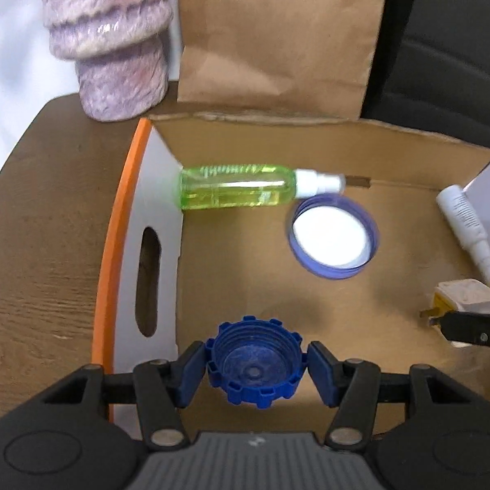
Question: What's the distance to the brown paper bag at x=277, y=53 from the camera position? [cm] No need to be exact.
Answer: 25 centimeters.

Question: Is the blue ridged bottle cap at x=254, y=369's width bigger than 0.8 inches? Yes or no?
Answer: Yes.

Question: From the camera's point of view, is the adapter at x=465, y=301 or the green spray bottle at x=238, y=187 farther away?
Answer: The green spray bottle.

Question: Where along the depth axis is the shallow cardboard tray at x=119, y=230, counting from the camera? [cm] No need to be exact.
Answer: 15 centimeters.

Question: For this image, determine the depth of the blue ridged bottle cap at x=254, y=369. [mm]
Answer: 150 millimeters.

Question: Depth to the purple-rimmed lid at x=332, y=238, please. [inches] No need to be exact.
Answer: 9 inches.

